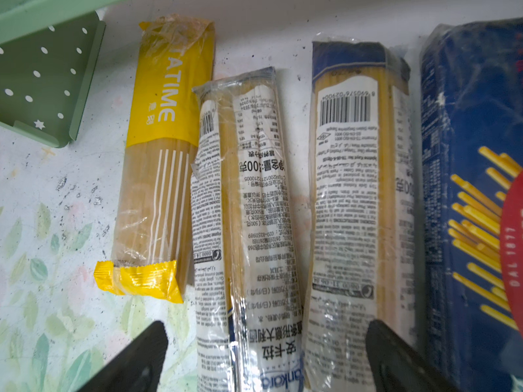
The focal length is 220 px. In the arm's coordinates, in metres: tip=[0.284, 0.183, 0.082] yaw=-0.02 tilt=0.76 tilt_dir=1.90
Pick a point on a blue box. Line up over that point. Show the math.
Blue box: at (489, 118)
Where the gripper would land: (288, 310)
Offset right in the image ≈ 0.114 m
Offset up in the image ≈ 0.096 m
Image right, in the arm's axes = (cos(yaw), sin(yaw)) = (cos(-0.02), sin(-0.02)) = (1.000, -0.020)
Image up, in the arm's axes = (-sin(yaw), cos(yaw)) = (0.020, 1.000)
Move = offset right × image right + offset up × image up = 0.114 × (1.000, -0.020) + 0.096 × (0.020, 1.000) = (0.116, 0.094) m
Target = tip + move = (0.284, 0.183) + (0.116, 0.094) = (0.400, 0.277) m
Length of the move = √(0.116² + 0.094²) = 0.149 m
Lined up before the move (within 0.02 m)? 0.149 ≥ 0.02, so no
